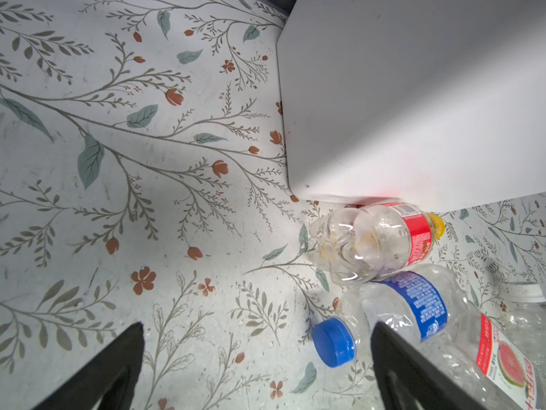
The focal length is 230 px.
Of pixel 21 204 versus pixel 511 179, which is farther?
pixel 511 179

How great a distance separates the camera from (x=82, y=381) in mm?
62

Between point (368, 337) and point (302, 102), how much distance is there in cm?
19.6

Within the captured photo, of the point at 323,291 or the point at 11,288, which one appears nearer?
the point at 11,288

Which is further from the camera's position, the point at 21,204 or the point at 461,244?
the point at 461,244

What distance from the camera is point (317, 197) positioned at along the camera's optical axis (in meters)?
0.233

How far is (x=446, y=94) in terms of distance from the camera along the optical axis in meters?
0.112

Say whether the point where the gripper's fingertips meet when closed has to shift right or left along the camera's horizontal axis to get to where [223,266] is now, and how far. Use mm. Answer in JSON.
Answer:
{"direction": "left", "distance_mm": 34}

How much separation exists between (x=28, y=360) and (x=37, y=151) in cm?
12.3

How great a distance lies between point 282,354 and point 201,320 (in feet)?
0.238

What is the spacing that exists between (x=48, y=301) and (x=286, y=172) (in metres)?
0.207

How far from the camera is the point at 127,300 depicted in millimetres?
150

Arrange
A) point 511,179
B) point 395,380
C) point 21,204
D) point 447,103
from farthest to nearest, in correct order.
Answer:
point 511,179
point 21,204
point 447,103
point 395,380

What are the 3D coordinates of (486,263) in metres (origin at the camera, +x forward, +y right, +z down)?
(0.375, 0.323, 0.084)

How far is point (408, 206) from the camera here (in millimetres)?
233

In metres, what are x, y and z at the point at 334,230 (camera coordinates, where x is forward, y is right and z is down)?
(0.194, 0.050, 0.020)

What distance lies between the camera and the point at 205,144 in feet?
0.681

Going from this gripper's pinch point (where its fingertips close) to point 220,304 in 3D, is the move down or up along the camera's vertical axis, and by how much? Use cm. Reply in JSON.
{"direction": "down", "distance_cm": 2.2}

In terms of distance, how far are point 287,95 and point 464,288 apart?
336mm

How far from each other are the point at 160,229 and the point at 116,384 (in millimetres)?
109

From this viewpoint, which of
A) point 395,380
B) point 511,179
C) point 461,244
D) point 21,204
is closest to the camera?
point 395,380

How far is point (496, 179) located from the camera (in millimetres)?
213

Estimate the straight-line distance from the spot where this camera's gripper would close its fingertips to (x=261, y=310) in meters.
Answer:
0.103

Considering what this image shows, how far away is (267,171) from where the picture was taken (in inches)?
9.13

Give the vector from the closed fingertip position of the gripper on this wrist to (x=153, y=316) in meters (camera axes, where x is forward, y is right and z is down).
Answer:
(0.061, -0.076, 0.022)

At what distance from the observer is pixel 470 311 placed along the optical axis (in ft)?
0.807

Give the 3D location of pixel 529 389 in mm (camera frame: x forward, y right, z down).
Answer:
(251, 258, 174)
